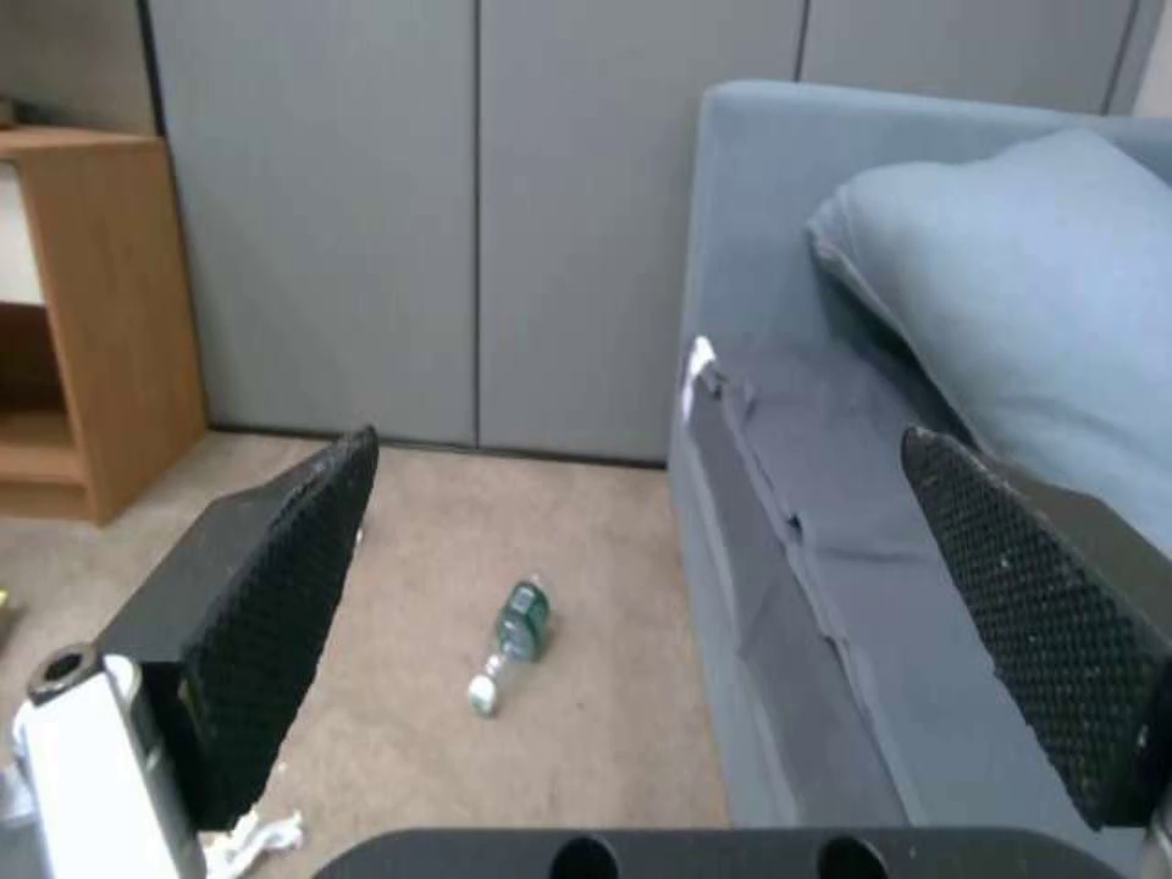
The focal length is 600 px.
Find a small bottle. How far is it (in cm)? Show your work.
Location: (523, 620)
Opposite edges: (494, 640), (537, 657)
Apparent size = sqrt((537 - 494)^2 + (657 - 640)^2) = 46 px
Actual size: about 6.1 cm
Depth = focal length * actual size / apparent size = 600 * 6.1 / 46 = 79.6 cm
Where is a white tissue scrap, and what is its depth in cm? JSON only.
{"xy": [702, 355], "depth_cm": 80.7}
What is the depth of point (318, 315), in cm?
117.9
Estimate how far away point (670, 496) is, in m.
1.157
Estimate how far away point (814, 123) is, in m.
0.902
